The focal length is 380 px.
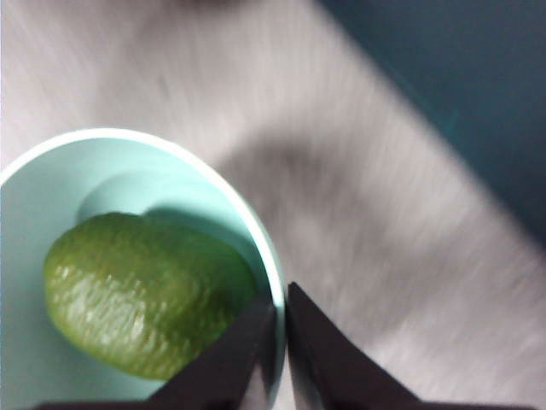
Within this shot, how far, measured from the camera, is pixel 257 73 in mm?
200

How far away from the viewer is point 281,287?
110 mm

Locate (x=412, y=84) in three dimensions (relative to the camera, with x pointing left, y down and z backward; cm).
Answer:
(-6.2, -5.5, -17.9)

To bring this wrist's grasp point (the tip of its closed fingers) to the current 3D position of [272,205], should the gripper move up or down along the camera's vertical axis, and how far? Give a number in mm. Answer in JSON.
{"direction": "up", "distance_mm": 29}

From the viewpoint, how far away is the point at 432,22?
17.8 centimetres

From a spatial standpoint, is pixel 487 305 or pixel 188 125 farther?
pixel 188 125

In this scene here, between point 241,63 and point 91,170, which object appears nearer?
point 91,170

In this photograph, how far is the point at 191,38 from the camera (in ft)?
0.683

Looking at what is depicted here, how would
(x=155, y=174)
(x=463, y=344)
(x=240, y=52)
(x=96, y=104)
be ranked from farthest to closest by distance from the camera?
(x=96, y=104), (x=240, y=52), (x=463, y=344), (x=155, y=174)

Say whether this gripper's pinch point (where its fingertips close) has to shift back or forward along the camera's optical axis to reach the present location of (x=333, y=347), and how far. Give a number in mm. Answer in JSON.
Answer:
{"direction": "back", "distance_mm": 40}

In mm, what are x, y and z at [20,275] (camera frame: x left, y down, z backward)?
(100, 28, -149)

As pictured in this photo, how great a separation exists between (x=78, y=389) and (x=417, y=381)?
14.9 centimetres

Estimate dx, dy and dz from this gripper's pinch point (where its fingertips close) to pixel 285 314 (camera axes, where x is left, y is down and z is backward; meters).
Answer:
(-0.001, 0.002, 0.014)

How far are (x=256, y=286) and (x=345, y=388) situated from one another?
0.081 m

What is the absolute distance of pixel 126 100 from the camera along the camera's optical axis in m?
0.218

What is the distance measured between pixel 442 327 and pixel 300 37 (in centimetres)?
15.7

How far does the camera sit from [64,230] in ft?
0.520

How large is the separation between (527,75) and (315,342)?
0.158 m

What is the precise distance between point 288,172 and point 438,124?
0.074 metres

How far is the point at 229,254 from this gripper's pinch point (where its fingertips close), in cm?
3.1

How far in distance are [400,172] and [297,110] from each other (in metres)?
0.060

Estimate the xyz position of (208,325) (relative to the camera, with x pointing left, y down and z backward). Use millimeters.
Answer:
(23, 40, -127)

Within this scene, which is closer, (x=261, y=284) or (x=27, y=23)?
(x=261, y=284)

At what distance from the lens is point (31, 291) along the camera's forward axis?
0.505 feet

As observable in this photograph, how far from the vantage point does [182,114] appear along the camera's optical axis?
0.691 feet

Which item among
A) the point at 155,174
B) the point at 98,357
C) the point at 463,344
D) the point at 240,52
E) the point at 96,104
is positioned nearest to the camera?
the point at 98,357

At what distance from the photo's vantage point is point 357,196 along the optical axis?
189 mm
